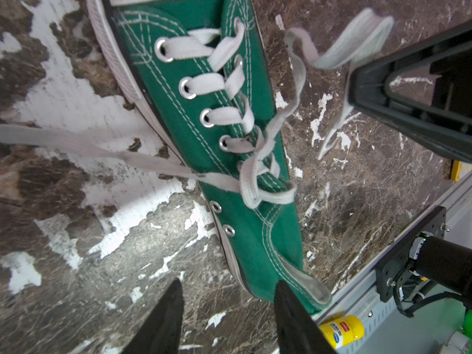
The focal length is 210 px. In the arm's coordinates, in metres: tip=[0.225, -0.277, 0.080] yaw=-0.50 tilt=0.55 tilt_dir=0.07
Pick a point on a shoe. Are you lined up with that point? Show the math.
Shoe: pixel (180, 41)
Where the gripper would land: (180, 229)
Gap right in the picture ≈ -0.009 m
Gap up in the picture ≈ 0.106 m
Picture right, in the arm's axes = (cos(yaw), sin(yaw)) = (cos(-0.50), sin(-0.50)) = (0.878, -0.479)
Picture up, in the arm's axes = (-sin(yaw), cos(yaw)) = (0.479, 0.878)
Move = gap right × picture right + gap up × picture up = -0.009 × (0.878, -0.479) + 0.106 × (0.479, 0.878) = (0.043, 0.097) m
Target = tip + move = (0.225, -0.277) + (0.043, 0.097) = (0.268, -0.180) m
Length of the move = √(0.043² + 0.097²) = 0.106 m
Lined up (within 0.02 m)? 0.106 ≥ 0.02, so no
